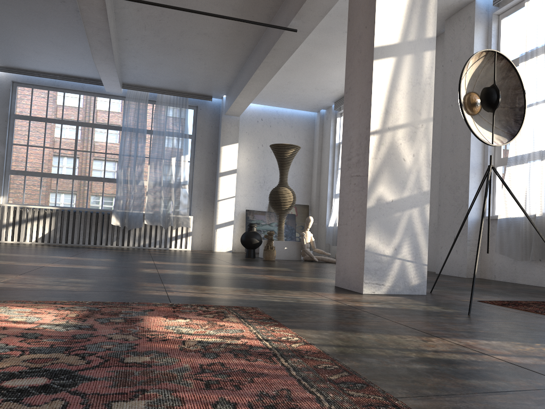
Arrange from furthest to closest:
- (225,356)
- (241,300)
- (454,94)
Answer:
(454,94), (241,300), (225,356)

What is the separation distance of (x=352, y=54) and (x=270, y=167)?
28.3ft

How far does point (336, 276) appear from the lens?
14.1ft

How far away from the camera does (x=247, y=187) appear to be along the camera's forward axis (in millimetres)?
12616

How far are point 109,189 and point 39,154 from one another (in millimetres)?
1737

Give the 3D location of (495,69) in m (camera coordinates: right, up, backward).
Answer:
(1.53, 1.10, -3.56)

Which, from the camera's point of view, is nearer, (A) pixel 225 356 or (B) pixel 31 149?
(A) pixel 225 356

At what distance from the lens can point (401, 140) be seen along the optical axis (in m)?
3.92

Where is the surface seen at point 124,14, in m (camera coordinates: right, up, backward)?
(-2.79, 3.31, -7.80)

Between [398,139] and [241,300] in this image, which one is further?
[398,139]

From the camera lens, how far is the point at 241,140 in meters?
12.6

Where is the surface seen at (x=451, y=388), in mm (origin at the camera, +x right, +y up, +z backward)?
(456, -497, -1351)

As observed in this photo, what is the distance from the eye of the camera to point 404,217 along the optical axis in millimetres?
3911

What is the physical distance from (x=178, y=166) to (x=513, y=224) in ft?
27.2

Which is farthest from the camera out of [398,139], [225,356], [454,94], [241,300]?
[454,94]

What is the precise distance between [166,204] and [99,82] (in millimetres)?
3309

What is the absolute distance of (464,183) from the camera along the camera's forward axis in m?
6.71

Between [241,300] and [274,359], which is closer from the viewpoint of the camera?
[274,359]

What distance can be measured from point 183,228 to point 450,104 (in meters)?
7.15

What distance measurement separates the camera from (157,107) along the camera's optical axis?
11.7 meters

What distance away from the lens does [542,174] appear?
5.55 m

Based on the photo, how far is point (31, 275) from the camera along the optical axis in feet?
12.7

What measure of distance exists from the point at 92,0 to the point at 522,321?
6494 millimetres
